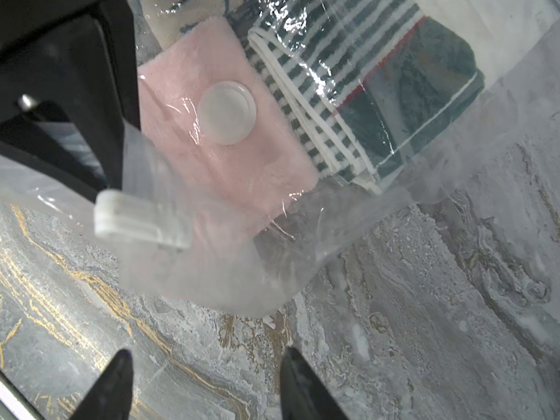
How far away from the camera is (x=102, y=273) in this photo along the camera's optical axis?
267 mm

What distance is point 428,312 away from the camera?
38.3 centimetres

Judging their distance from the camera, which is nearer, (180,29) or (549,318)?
(180,29)

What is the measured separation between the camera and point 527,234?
0.437 metres

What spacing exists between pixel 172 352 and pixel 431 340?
270 mm

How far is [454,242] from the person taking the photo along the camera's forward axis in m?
0.402

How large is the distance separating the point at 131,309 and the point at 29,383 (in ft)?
0.332

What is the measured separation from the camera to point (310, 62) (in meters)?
0.333

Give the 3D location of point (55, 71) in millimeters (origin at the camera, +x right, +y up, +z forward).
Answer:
(-65, 37, 78)

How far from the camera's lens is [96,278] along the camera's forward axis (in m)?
0.265

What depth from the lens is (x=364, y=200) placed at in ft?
1.202

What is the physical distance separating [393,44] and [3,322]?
0.473 m

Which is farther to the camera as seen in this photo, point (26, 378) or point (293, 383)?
point (26, 378)

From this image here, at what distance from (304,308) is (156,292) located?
0.484 ft

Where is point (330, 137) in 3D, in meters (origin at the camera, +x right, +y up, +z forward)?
(0.049, 0.070, 0.338)

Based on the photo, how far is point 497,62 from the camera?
1.459ft

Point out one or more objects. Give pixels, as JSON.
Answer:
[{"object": "valve", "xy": [227, 113]}, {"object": "vacuum bag", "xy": [211, 274]}]

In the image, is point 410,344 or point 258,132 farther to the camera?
point 410,344
